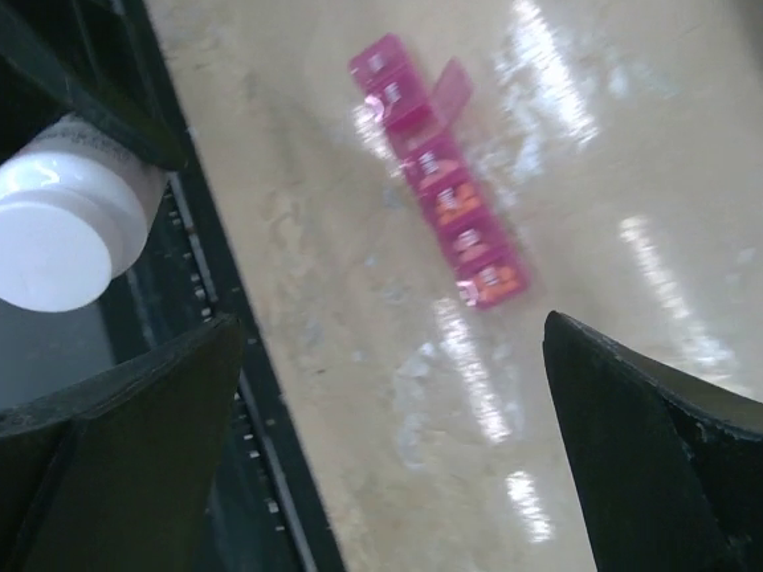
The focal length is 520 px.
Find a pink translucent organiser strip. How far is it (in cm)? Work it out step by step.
Location: (416, 118)
Opposite edges: (389, 35), (519, 293)
Size in the image = √((519 − 389)² + (293 − 35)²) = 289 px
Physical size ≈ 19.7 cm
Depth = focal length × physical size / size in the image = 520 × 19.7 / 289 = 35.4 cm
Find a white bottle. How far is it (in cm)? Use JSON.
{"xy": [69, 208], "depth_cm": 15.3}
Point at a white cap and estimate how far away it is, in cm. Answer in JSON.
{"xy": [45, 248], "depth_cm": 15.5}
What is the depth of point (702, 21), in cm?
31.0
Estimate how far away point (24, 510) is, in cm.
6.4
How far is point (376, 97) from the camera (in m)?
0.363
